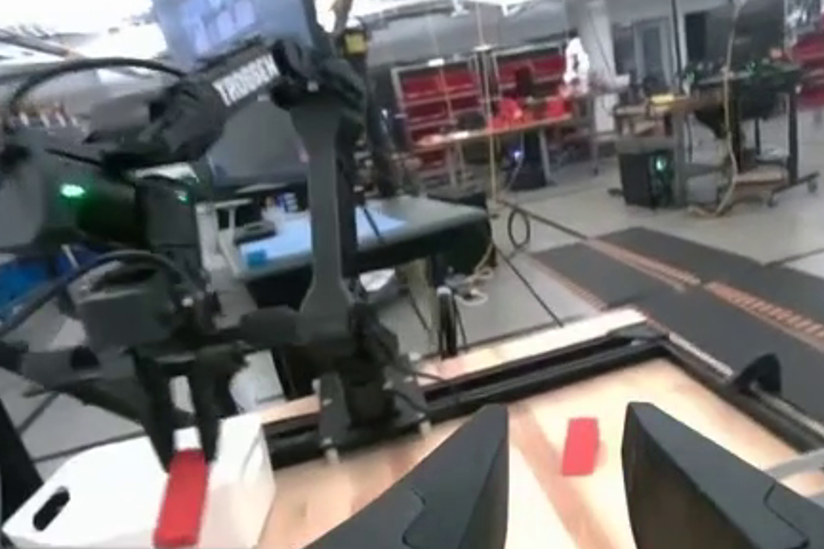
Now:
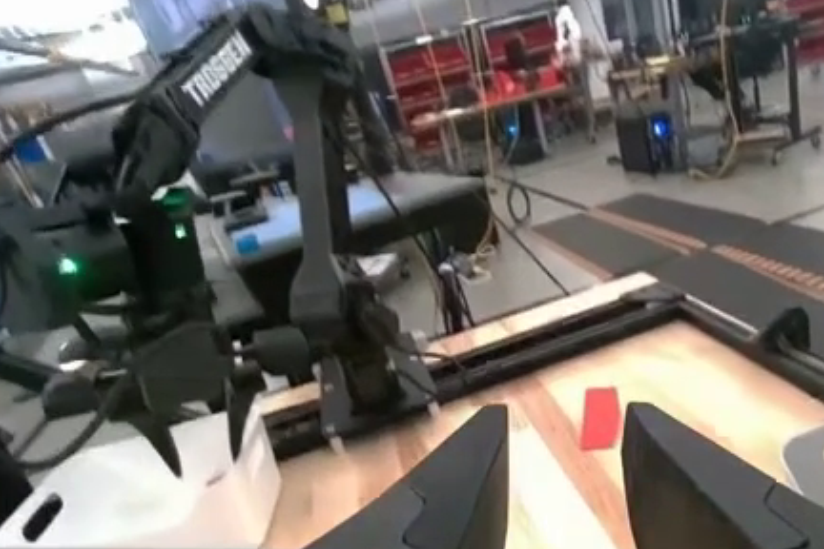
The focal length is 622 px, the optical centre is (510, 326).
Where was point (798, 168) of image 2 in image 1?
[794, 211]
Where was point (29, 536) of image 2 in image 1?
[38, 525]
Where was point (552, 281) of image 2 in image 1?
[545, 310]
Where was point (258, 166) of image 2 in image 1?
[268, 180]
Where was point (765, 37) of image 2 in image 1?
[768, 84]
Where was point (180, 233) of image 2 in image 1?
moved
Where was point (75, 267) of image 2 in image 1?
moved
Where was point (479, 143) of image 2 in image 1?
[484, 167]
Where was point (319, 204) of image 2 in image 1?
[331, 231]
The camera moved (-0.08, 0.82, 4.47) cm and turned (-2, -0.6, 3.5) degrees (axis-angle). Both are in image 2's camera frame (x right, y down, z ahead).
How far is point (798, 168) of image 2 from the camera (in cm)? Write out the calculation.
Match in image 1: (794, 211)
Lens distortion: small
Corrected for the turn = (794, 211) rotated by (2, 0.6, -3.5) degrees = (796, 170)
Shift in x = 796 − 798 = -2 px, too small to triangulate
Estimated depth ≈ 437.5 cm
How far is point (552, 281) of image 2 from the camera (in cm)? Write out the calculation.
Match in image 1: (545, 310)
Lens distortion: small
Corrected for the turn = (545, 310) rotated by (2, 0.6, -3.5) degrees = (550, 286)
Shift in y = 286 − 281 = 5 px, too small to triangulate
Estimated depth ≈ 346.1 cm
